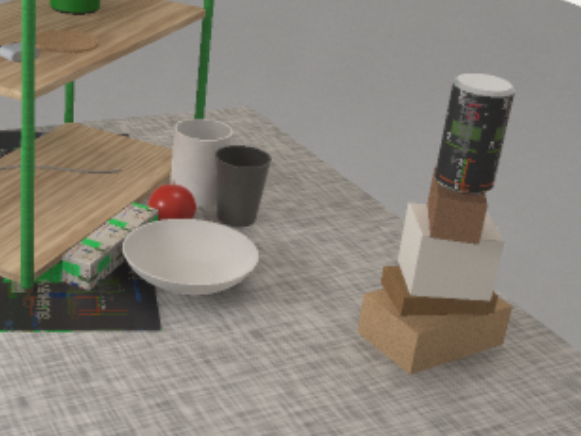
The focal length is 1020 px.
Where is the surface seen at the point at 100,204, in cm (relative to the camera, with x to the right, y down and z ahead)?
(-27.5, -1.9, 146.5)

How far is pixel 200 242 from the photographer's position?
138.5cm

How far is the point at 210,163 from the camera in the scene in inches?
58.93

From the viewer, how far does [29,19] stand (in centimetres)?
110.6

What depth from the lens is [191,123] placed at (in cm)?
154.9

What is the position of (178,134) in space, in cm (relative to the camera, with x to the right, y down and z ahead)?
(-16.6, -12.2, 149.3)

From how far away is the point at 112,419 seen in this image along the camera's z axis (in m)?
1.06

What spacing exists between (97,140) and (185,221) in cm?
36.1

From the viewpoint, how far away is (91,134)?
5.550 ft

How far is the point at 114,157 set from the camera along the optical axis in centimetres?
161.9

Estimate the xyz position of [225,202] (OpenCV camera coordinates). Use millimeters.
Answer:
(-94, -22, 1465)

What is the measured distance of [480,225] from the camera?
3.769 ft

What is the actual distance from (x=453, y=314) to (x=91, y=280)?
1.456ft

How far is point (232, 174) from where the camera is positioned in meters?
1.44
